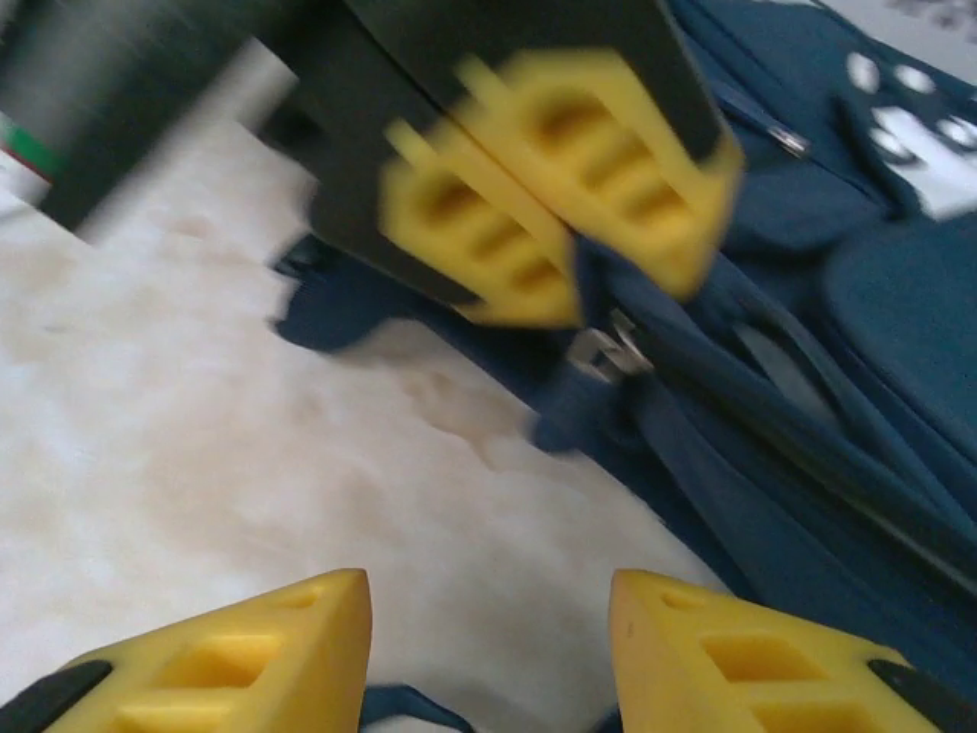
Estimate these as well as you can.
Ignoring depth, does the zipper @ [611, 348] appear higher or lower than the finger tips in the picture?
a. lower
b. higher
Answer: b
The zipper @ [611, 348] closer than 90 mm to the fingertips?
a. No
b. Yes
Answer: b
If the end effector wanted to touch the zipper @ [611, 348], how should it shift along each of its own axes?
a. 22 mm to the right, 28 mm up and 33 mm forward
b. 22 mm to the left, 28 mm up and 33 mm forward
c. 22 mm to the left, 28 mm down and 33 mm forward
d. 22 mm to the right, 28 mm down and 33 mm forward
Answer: a
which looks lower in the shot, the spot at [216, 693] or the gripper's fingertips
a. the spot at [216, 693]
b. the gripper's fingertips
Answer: a
